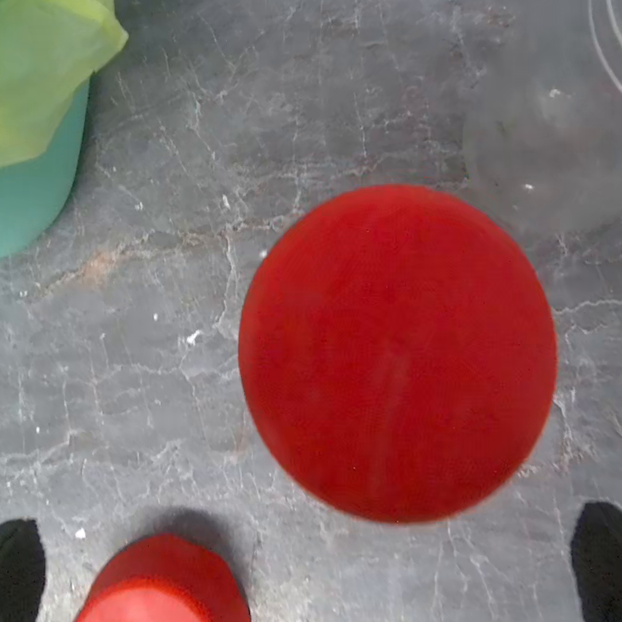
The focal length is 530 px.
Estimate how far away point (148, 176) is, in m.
0.253
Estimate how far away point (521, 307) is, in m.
0.108
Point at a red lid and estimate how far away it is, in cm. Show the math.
Pixel: (396, 324)
Edges: (256, 425), (539, 284)
Span in pixels = √((539 − 256)² + (425 − 284)²) = 316 px
Real span ≈ 6.4 cm
Distance from the camera = focal length × real span / span in pixels = 530 × 6.4 / 316 = 10.7 cm
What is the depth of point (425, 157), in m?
0.244
